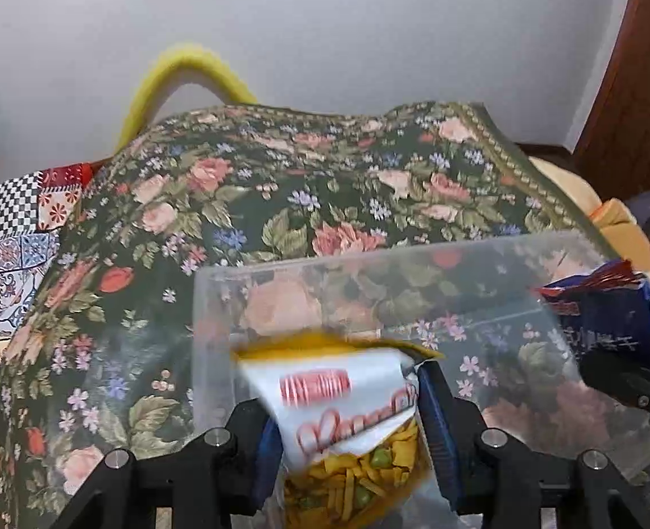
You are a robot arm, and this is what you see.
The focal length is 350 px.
Work out how far the blue bag at 613,312 is from the camera's viewpoint.
9.4 centimeters
What's the depth to the floral cover at 299,187?
31.0 centimeters
Which is nearest the camera out of the point at 92,238 and the point at 108,258?
the point at 108,258
From this vantage point, how far off is the point at 264,271?
17.3 centimeters
distance from the floral cover at 299,187 to the blue bag at 613,312?
26.5 centimeters
How far is the point at 546,318 from where the picture was taken?
23.9 centimeters
